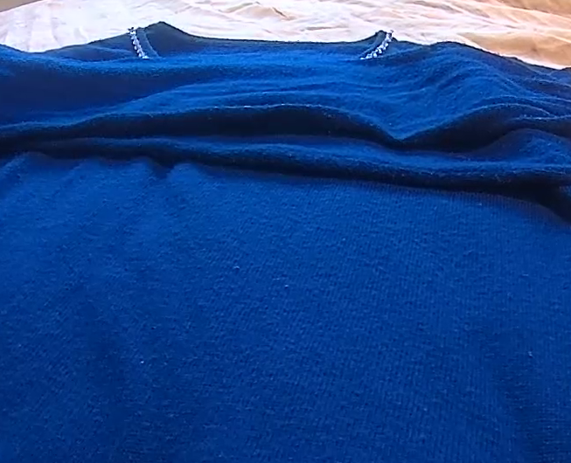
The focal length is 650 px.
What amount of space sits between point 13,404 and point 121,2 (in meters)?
0.579

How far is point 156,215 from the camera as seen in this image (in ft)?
0.792

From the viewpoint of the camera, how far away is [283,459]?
0.142 meters

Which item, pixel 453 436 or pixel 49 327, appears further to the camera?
pixel 49 327

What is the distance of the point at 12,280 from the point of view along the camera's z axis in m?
0.208

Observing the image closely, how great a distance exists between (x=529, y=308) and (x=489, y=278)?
0.061 ft

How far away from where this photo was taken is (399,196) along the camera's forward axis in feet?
0.816

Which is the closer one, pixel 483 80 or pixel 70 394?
pixel 70 394

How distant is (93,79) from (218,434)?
0.813 ft

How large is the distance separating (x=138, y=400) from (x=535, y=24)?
516mm

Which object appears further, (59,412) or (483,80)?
(483,80)

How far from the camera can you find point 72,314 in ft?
0.626

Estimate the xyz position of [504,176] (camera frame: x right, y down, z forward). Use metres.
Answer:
(0.086, -0.023, 0.249)

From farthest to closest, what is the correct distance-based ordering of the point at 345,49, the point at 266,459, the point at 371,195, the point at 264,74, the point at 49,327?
1. the point at 345,49
2. the point at 264,74
3. the point at 371,195
4. the point at 49,327
5. the point at 266,459

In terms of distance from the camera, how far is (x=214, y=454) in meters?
0.144

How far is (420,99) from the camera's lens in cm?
32.8

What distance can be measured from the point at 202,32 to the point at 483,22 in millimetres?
238

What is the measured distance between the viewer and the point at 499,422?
15.0cm

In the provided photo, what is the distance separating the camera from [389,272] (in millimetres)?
206

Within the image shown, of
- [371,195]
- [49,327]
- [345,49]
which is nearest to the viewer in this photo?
[49,327]

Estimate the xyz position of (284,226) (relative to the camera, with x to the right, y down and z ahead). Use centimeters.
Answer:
(0.0, -0.2, 23.2)

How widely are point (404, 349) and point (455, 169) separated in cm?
10.8

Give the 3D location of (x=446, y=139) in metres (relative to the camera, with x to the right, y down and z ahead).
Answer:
(0.071, -0.043, 0.286)
